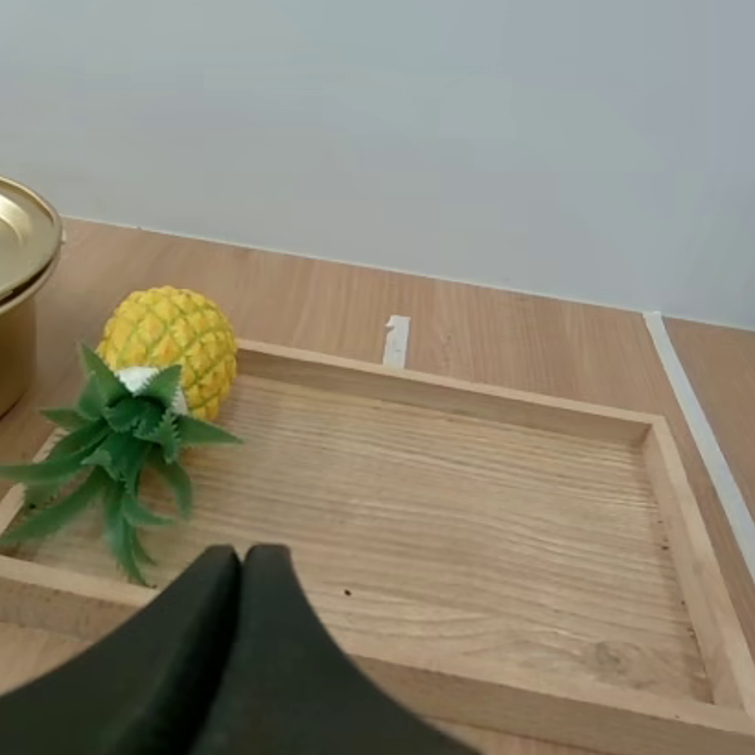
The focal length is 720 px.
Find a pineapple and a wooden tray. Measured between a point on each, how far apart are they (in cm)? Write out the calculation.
Pineapple: pixel (161, 372), depth ~ 26.6 cm
Wooden tray: pixel (503, 553), depth ~ 28.0 cm
Difference across the image ~ 14.9 cm
Depth difference = 28.0 - 26.6 = 1.4 cm
Distance = sqrt(difference across the image**2 + depth difference**2) = sqrt(14.9**2 + 1.4**2) = 15.0 cm
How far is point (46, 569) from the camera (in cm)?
23.3
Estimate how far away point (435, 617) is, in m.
0.25
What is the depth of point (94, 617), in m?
0.23
